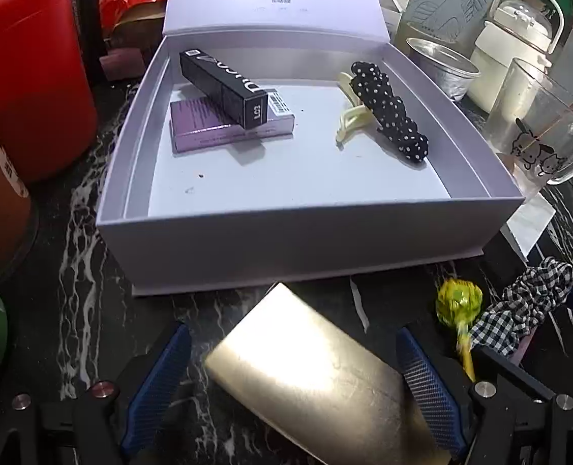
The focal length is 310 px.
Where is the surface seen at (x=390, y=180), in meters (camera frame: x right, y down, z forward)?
(0.075, -0.038, 0.216)

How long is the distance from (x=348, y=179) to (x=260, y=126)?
74 mm

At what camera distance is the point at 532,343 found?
150 millimetres

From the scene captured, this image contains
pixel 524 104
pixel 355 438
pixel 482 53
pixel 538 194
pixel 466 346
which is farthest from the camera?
pixel 482 53

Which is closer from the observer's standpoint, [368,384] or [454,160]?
[368,384]

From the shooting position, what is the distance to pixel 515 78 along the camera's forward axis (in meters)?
0.162

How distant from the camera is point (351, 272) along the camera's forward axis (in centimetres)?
16.9

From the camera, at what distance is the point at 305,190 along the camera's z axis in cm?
20.1

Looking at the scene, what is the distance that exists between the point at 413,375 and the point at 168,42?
30.2 centimetres

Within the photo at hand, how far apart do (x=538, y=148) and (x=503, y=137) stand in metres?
0.031

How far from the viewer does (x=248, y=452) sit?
0.112 m

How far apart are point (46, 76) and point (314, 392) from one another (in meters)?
0.236

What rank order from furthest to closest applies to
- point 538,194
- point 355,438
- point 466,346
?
1. point 538,194
2. point 466,346
3. point 355,438

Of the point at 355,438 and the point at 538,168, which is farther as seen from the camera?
the point at 538,168

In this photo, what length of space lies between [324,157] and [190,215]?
0.446 ft

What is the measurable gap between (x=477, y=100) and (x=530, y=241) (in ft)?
0.721

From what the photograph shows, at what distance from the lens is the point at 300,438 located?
3.26 inches

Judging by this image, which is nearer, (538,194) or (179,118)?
(179,118)

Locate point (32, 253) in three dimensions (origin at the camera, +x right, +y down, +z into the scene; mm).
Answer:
(-167, 13, 155)

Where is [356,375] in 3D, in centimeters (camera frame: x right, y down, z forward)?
(2.4, 4.8, 9.5)

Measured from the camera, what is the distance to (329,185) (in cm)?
20.5

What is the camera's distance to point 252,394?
8.6 centimetres

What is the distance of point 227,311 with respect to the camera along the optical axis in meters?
0.152
